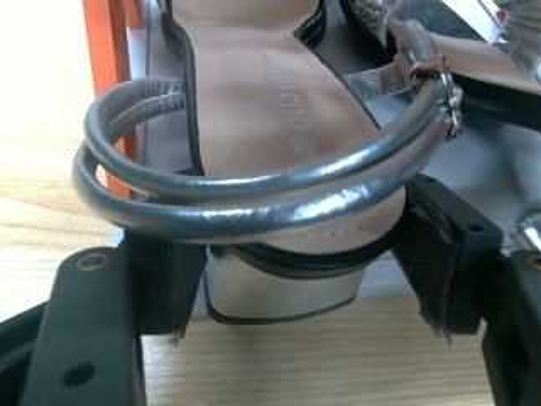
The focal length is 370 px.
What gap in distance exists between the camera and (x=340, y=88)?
0.104 metres

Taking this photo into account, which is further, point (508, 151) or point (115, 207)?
point (508, 151)

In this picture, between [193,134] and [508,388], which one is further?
[193,134]

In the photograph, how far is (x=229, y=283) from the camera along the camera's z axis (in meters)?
0.088

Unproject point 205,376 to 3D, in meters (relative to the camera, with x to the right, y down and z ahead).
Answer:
(-0.021, 0.055, 0.117)

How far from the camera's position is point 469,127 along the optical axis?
0.612ft

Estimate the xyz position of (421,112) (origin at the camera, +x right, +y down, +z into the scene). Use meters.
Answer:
(0.030, -0.018, 0.072)

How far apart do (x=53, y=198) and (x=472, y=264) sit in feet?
0.464

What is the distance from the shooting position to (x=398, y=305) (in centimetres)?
13.9

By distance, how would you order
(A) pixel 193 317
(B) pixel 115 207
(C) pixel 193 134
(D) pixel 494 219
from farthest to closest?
(D) pixel 494 219 > (A) pixel 193 317 > (C) pixel 193 134 > (B) pixel 115 207

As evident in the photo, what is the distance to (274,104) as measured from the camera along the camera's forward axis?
0.103m

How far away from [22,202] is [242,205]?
120 mm

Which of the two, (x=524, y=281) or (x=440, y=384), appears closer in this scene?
(x=524, y=281)

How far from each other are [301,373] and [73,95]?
15.3 centimetres

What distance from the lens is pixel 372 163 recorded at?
6.4 centimetres

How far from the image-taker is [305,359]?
0.124 m

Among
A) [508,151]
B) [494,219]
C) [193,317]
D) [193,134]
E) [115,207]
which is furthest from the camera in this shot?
[508,151]

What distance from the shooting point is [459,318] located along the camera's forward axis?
0.080 m

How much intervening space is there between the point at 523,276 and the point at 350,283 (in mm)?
41

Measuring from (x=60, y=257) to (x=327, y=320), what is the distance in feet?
0.320

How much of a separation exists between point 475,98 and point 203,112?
11.6 cm

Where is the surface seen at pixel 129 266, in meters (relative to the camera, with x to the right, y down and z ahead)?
(-0.028, 0.013, 0.074)

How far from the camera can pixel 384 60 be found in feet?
0.635
